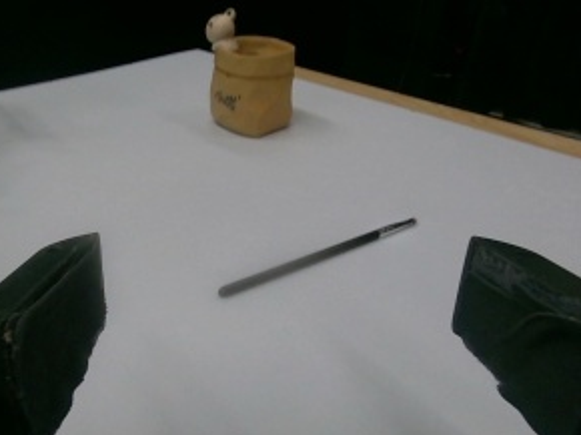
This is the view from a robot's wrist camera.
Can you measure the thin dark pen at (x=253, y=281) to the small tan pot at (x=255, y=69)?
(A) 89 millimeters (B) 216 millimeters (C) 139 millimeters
B
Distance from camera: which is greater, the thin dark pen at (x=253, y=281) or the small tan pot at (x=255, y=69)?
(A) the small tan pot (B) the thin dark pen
A
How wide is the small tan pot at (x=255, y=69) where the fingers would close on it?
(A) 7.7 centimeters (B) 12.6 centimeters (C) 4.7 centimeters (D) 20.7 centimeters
A
